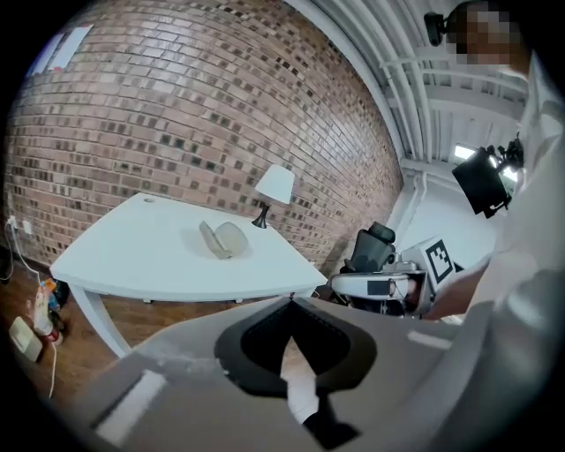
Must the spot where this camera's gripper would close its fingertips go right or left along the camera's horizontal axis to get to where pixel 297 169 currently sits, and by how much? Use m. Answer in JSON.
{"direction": "right", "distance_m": 0.072}

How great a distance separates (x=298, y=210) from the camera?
1.048 meters

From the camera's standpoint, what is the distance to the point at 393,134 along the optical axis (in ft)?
4.285

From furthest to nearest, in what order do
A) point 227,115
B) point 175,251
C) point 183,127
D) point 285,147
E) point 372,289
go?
1. point 285,147
2. point 227,115
3. point 183,127
4. point 175,251
5. point 372,289

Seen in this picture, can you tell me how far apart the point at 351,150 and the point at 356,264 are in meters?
1.168

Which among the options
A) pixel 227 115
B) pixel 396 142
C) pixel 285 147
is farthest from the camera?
pixel 396 142

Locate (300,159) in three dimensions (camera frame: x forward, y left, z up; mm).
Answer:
(864, -104, 481)

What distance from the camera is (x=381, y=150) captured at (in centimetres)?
130.9

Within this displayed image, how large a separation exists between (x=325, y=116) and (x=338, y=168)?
0.440m

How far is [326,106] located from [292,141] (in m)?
0.425

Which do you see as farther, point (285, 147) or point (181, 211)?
point (285, 147)

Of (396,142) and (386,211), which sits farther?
(386,211)

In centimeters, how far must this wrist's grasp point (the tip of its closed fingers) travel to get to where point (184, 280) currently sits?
27.4

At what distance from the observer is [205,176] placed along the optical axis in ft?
2.043

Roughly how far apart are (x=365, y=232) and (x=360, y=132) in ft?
3.391

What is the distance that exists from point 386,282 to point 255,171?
2.618ft

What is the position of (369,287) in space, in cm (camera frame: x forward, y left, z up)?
(14.7, -10.7, -7.6)

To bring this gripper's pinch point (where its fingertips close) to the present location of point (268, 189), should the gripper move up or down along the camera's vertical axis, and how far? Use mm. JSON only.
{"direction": "up", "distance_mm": 256}

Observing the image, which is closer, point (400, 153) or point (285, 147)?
point (285, 147)

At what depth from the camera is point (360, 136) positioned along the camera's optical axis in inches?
41.13

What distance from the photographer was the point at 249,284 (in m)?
0.329

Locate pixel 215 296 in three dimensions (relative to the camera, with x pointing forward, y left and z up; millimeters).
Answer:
(260, 157, -153)

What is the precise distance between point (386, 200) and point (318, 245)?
1.581 meters

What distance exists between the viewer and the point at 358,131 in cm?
101.1

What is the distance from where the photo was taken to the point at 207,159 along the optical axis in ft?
1.945

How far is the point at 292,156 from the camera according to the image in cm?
82.6

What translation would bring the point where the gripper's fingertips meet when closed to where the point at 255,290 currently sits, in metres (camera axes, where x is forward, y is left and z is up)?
(0.213, 0.086, -0.109)
